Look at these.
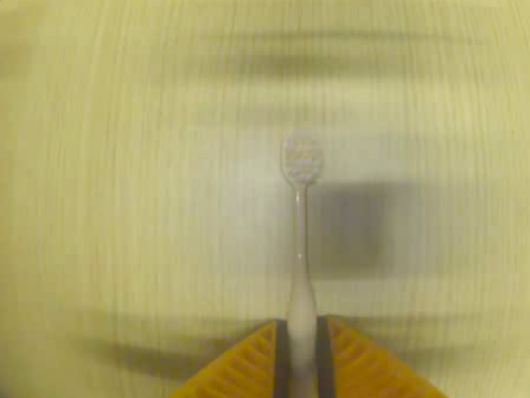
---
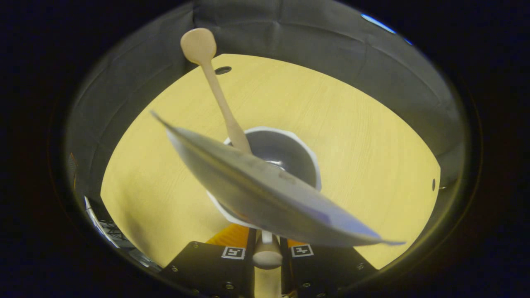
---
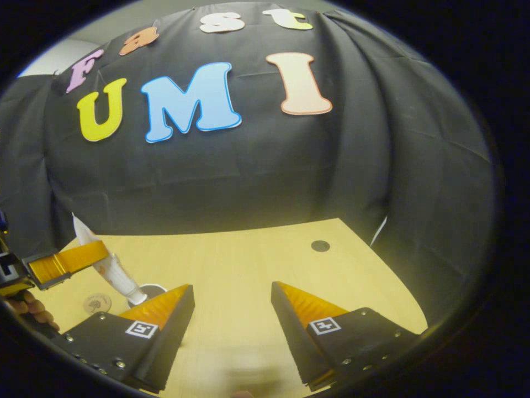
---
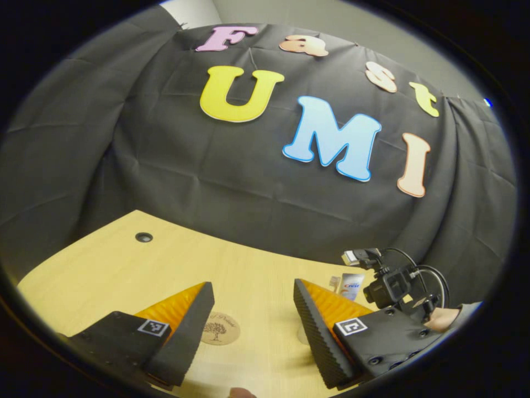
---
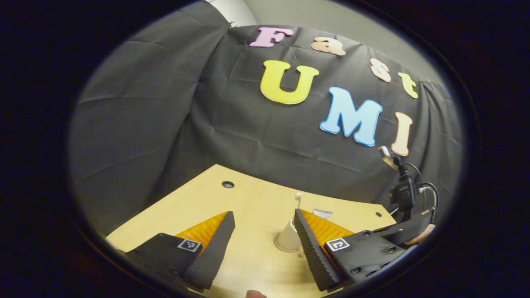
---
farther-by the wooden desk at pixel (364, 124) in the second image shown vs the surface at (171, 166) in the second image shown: 0.038 meters
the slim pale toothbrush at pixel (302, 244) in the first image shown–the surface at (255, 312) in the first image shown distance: 0.038 meters
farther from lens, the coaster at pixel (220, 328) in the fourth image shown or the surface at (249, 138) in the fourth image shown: the surface at (249, 138) in the fourth image shown
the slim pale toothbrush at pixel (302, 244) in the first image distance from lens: 0.152 meters
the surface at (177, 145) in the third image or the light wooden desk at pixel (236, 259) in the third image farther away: the surface at (177, 145) in the third image
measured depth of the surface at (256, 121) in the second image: 0.238 meters
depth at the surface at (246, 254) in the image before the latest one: 0.606 meters
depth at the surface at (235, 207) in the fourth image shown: 0.753 meters
